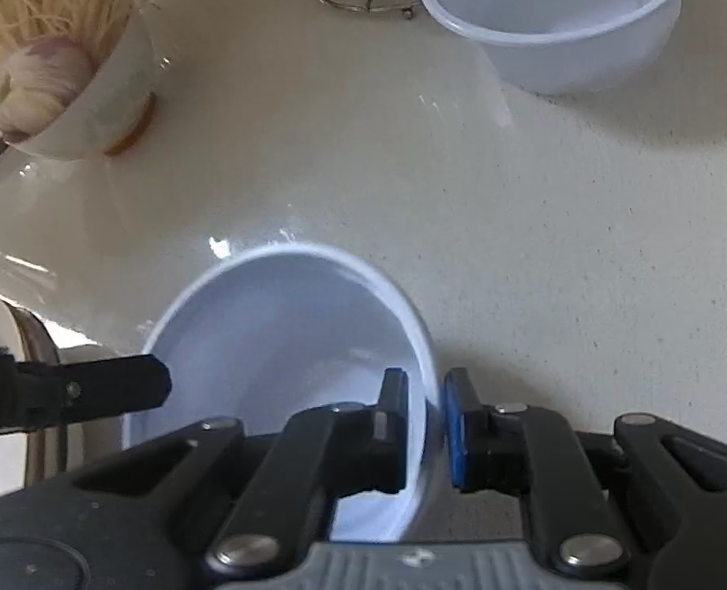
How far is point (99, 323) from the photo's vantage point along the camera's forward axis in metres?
0.295

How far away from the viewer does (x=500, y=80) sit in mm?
241

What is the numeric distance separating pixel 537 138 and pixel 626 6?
82 mm

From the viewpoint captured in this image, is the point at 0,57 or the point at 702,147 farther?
the point at 0,57

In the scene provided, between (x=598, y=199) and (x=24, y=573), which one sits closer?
(x=24, y=573)

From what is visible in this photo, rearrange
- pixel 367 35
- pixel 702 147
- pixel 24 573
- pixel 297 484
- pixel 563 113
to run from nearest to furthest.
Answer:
pixel 24 573
pixel 297 484
pixel 702 147
pixel 563 113
pixel 367 35

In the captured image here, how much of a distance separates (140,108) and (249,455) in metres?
0.297

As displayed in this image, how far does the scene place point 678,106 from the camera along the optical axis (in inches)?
7.81

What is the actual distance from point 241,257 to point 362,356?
5.0 centimetres

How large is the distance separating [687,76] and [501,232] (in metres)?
0.105

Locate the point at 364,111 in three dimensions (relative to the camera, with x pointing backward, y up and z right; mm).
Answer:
(-268, 87, 0)

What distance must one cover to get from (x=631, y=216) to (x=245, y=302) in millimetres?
139

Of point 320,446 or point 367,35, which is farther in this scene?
point 367,35

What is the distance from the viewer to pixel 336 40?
0.977ft

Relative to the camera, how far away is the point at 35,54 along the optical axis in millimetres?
257

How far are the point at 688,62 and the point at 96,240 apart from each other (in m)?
0.329

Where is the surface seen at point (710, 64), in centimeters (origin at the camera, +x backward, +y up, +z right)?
(-19.7, 9.5, 14.4)

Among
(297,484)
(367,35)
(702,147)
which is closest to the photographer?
(297,484)

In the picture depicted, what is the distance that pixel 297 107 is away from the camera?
0.950ft

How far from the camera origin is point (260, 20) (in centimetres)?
34.0

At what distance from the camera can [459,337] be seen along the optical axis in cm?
20.6

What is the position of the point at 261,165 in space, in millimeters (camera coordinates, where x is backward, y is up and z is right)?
(-284, 64, -52)

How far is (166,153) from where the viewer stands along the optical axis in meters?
0.325
